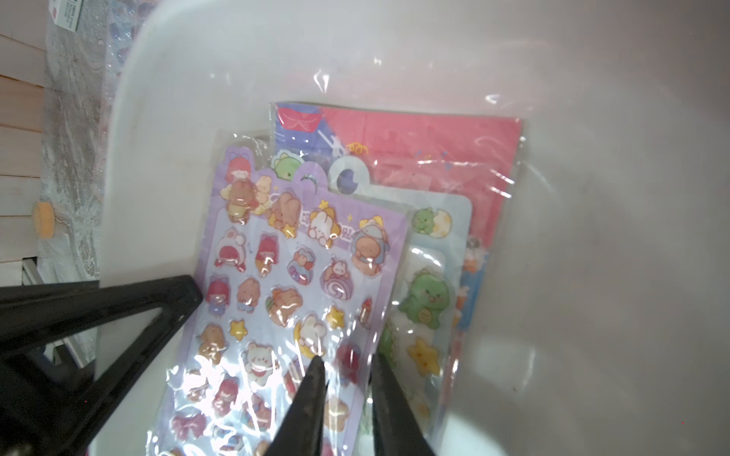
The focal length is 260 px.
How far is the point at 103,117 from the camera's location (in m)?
0.25

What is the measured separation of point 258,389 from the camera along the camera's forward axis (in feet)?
0.36

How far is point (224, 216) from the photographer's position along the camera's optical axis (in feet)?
0.38

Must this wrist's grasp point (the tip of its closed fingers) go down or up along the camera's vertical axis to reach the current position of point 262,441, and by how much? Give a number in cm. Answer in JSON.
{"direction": "down", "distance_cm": 3.8}

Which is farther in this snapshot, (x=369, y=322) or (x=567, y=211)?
(x=369, y=322)

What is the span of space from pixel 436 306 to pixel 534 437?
53 mm

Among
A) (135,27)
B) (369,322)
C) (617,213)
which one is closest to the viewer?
(617,213)

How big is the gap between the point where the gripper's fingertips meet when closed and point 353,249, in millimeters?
42

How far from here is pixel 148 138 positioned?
0.11 meters

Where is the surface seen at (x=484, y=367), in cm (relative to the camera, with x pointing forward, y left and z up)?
(9.4, -5.0, -4.9)

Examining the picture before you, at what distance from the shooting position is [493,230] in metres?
0.09

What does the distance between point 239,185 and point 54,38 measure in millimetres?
419

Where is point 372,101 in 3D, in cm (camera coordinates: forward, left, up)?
(9.6, -0.8, 4.3)

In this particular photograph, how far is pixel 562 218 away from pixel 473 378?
0.200 ft

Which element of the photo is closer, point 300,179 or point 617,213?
point 617,213

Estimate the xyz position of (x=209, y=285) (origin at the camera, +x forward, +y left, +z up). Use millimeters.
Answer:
(118, 65, -26)

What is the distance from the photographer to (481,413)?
96mm

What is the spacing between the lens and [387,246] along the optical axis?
0.314 feet

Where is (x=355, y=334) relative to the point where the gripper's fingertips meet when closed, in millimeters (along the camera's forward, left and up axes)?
(4, -1, 11)

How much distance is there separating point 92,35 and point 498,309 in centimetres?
40.8

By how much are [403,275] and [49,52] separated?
514mm

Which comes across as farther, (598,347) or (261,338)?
(261,338)

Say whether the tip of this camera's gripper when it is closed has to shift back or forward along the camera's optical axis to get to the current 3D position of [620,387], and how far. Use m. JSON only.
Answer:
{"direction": "back", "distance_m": 0.018}

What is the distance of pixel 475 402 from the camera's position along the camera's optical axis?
97 mm

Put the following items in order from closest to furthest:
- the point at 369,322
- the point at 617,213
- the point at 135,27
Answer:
the point at 617,213, the point at 369,322, the point at 135,27

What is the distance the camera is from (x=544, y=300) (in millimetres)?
85
